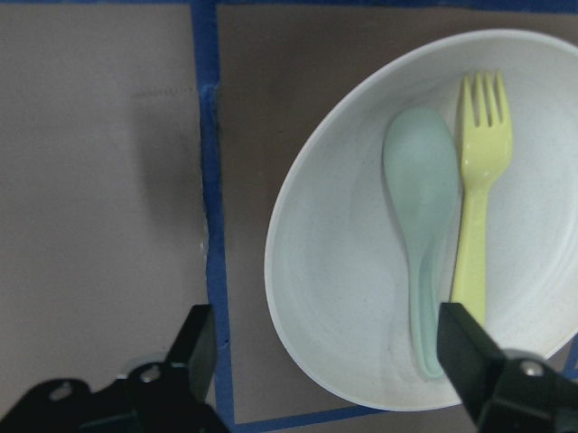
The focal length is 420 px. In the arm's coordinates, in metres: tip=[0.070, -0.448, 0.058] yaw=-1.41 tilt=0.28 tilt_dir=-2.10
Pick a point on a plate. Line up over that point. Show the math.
Plate: pixel (336, 263)
Where the gripper would land: (301, 260)
Error right in the image ~ 0.021 m
Error up in the image ~ -0.010 m
Image right, in the arm's axes = (cos(yaw), sin(yaw)) = (cos(-1.41), sin(-1.41)) = (0.160, -0.987)
Image up, in the arm's axes = (-sin(yaw), cos(yaw)) = (0.987, 0.160)
Move = error right * image right + error up * image up = 0.021 * (0.160, -0.987) + (-0.010) * (0.987, 0.160) = (-0.007, -0.022) m
Goal = tip + move = (0.070, -0.448) + (-0.007, -0.022) = (0.063, -0.470) m
Distance to move = sqrt((-0.007)**2 + (-0.022)**2) = 0.023 m
Lined up to begin with (within 0.02 m)? 0.023 >= 0.02, so no
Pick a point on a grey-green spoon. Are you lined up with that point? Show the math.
Grey-green spoon: pixel (420, 161)
Where the gripper would land: (301, 260)
Error right in the image ~ 0.058 m
Error up in the image ~ 0.043 m
Image right, in the arm's axes = (cos(yaw), sin(yaw)) = (cos(-1.41), sin(-1.41)) = (0.160, -0.987)
Image up, in the arm's axes = (-sin(yaw), cos(yaw)) = (0.987, 0.160)
Move = error right * image right + error up * image up = 0.058 * (0.160, -0.987) + 0.043 * (0.987, 0.160) = (0.052, -0.050) m
Goal = tip + move = (0.070, -0.448) + (0.052, -0.050) = (0.122, -0.498) m
Distance to move = sqrt(0.052**2 + (-0.050)**2) = 0.072 m
Lined up (within 0.02 m)? 0.072 >= 0.02, so no
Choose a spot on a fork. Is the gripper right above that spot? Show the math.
Fork: pixel (486, 131)
Where the gripper would land: (301, 260)
Error right in the image ~ 0.087 m
Error up in the image ~ 0.057 m
Image right, in the arm's axes = (cos(yaw), sin(yaw)) = (cos(-1.41), sin(-1.41)) = (0.160, -0.987)
Image up, in the arm's axes = (-sin(yaw), cos(yaw)) = (0.987, 0.160)
Move = error right * image right + error up * image up = 0.087 * (0.160, -0.987) + 0.057 * (0.987, 0.160) = (0.070, -0.077) m
Goal = tip + move = (0.070, -0.448) + (0.070, -0.077) = (0.140, -0.525) m
Distance to move = sqrt(0.070**2 + (-0.077)**2) = 0.104 m
Lined up (within 0.02 m)? 0.104 >= 0.02, so no
